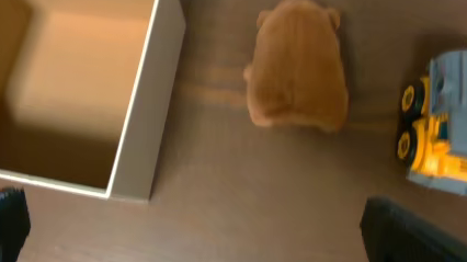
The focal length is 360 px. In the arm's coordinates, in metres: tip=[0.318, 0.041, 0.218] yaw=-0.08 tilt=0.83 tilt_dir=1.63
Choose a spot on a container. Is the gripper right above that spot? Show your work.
Container: pixel (33, 107)
Where the gripper would land: (232, 232)
Error right in the image ≈ -0.201 m
Error up in the image ≈ 0.118 m
Image right, in the arm's axes = (cos(yaw), sin(yaw)) = (cos(-0.08), sin(-0.08)) = (0.997, -0.080)
Image up, in the arm's axes = (-sin(yaw), cos(yaw)) = (0.080, 0.997)
Move = error right × image right + error up × image up = -0.201 × (0.997, -0.080) + 0.118 × (0.080, 0.997) = (-0.191, 0.134) m
Goal = tip + move = (0.318, 0.041) + (-0.191, 0.134) = (0.127, 0.175) m
Length of the move = √((-0.191)² + 0.134²) = 0.233 m
Lined up (within 0.02 m)? 0.233 ≥ 0.02, so no
